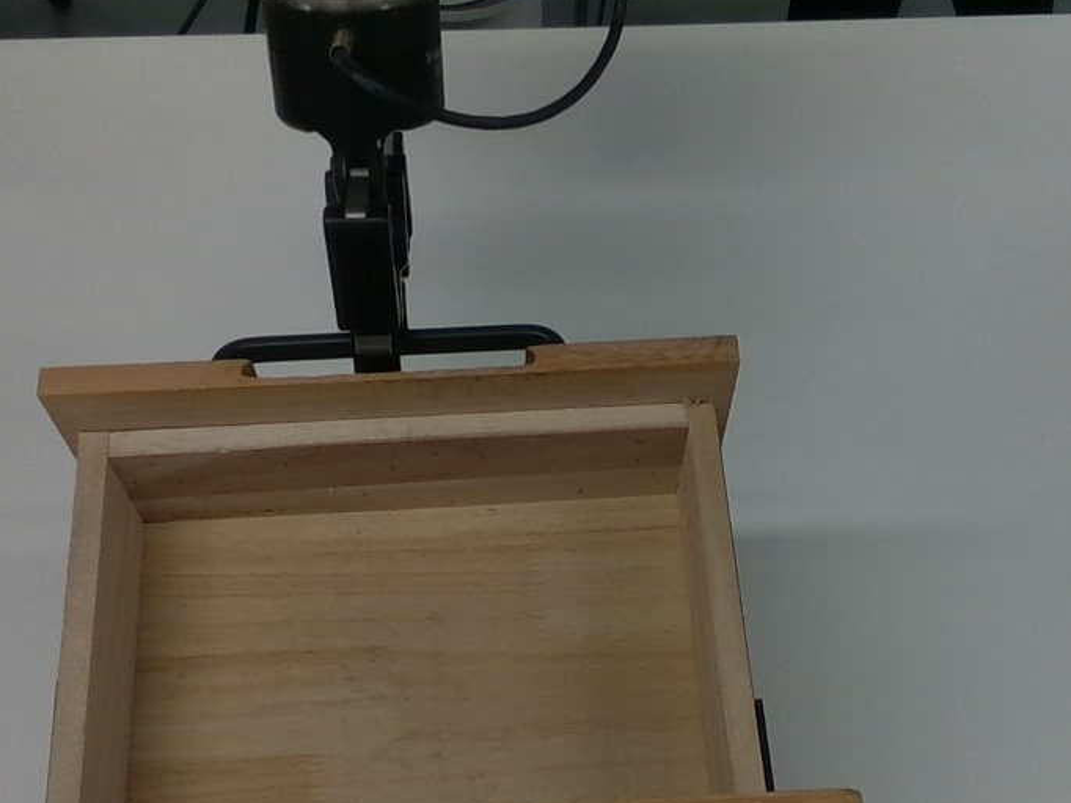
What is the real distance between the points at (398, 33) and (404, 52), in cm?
0.8
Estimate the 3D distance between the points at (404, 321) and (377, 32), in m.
0.160
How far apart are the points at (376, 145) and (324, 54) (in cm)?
4.2
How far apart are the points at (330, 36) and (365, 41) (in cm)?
1.4
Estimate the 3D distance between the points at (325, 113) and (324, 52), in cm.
2.5
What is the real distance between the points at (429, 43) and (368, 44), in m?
0.032
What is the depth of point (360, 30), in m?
0.575
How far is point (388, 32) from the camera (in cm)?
57.7
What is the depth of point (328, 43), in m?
0.575
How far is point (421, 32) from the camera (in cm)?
58.8
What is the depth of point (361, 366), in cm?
64.7
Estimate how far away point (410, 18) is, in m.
0.581
